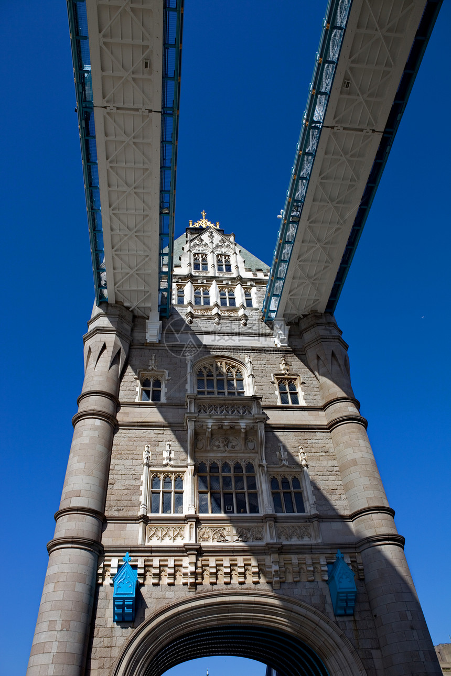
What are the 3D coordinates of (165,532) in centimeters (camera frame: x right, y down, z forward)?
(-200, 653, 1720)

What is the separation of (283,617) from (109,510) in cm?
658

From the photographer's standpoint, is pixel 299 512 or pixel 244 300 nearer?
pixel 299 512

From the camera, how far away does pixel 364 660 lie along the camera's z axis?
15.2 m

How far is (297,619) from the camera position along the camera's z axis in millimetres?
15906

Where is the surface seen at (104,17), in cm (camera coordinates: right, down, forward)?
(-389, -1028, 1641)

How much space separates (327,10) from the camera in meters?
16.9

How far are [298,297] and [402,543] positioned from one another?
38.8 feet

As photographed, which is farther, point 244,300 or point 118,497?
point 244,300

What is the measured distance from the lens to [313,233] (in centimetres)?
2247

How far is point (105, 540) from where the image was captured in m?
16.7

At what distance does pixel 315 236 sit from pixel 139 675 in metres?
17.4

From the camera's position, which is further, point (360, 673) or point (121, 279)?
point (121, 279)

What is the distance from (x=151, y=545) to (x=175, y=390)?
6.67 meters

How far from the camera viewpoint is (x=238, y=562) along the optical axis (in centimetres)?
1667

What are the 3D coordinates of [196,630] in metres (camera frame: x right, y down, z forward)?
(-0.92, 9.20, 16.09)

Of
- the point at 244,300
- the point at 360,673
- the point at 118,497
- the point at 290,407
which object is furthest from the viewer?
the point at 244,300

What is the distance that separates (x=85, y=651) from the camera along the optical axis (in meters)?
14.4

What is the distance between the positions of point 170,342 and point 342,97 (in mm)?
12293

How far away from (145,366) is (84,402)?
347 cm

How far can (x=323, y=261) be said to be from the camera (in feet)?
77.3

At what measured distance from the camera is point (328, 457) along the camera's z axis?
20094mm

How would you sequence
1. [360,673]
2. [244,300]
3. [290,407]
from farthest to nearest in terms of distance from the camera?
[244,300], [290,407], [360,673]
